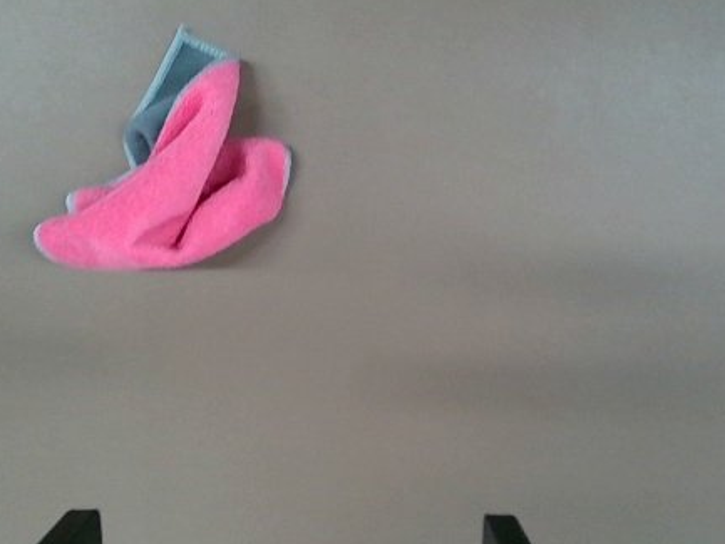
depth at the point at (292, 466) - 52 cm
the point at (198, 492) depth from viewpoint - 52 cm
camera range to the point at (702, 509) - 55 cm
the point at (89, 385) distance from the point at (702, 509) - 52 cm
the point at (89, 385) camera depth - 50 cm
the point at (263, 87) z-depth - 46 cm
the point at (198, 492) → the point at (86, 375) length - 13 cm
